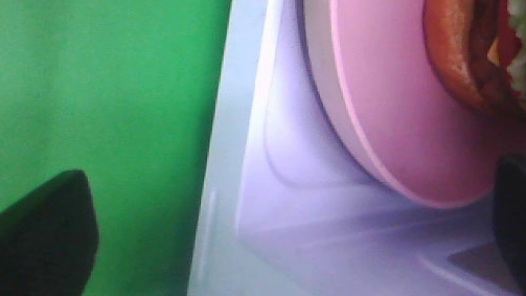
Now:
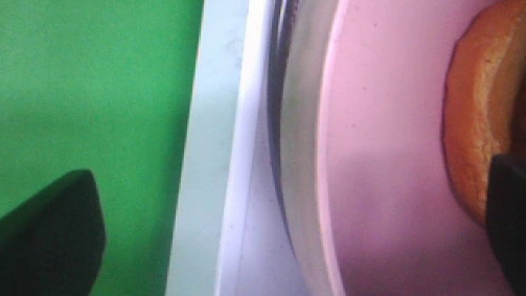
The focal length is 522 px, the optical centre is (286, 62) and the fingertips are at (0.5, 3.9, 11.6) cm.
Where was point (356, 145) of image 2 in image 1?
[359, 9]
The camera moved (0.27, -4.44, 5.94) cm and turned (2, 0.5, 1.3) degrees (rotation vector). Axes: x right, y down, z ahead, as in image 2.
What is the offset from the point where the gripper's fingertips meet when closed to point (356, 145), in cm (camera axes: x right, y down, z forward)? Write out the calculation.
Same point in image 1: (359, 9)
Lens distortion: small
Without the rotation = (359, 9) rotated by (-2, -0.5, -1.3) degrees = (353, 26)
Shift in y = 26 - 145 = -119 px
Pixels from centre = 26 - 62 = -36 px
Depth = (focal length * move down - pixels from centre * move ahead) / shift = (522 * (-4.44) - (-36) * 5.94) / (-119) = (-2317.68 - (-213.84)) / (-119) = -2103.84 / (-119) = 17.7 cm
Right of the camera = (x - centre x) * depth / focal length = (356 - 286) * 17.7 / 522 = 2.4 cm
Down from the camera = (y - centre y) * depth / focal length = (145 - 62) * 17.7 / 522 = 2.8 cm
Offset = (right, down, depth) - fingertips = (2.4, 2.8, 17.7) - (0.5, 3.9, 11.6) = (1.9, -1.1, 6.1) cm
Is that point where the fingertips would close? no
